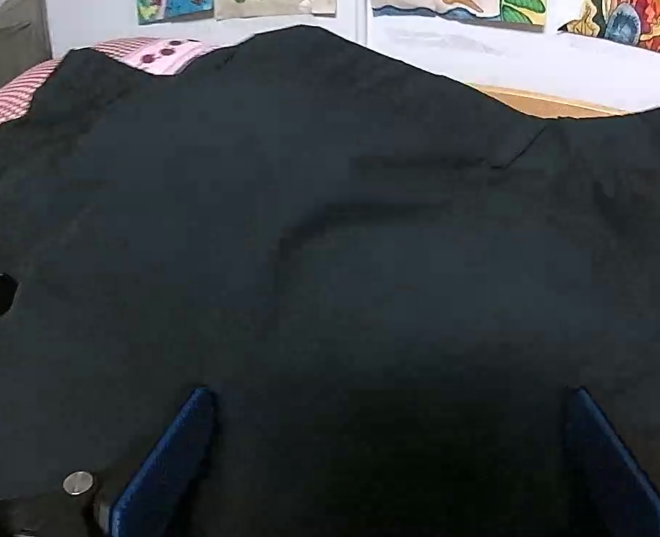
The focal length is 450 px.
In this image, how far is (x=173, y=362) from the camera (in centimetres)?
12.3

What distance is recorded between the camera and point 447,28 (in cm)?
55.1

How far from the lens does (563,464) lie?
0.306 ft

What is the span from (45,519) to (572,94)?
2.145 ft

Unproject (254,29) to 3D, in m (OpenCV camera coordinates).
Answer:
(-0.142, -0.414, 0.695)

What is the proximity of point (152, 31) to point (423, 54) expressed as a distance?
1.943ft

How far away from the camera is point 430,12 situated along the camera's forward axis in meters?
0.548

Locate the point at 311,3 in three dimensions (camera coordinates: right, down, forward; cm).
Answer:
(-4.0, -41.8, 62.2)

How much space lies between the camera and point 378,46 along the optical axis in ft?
2.025

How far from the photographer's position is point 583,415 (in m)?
0.090

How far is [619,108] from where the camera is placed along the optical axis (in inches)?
19.06

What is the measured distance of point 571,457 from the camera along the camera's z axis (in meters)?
0.094

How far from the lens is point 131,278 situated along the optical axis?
142mm

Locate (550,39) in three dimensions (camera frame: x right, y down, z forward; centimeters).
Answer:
(28.6, -30.9, 48.7)
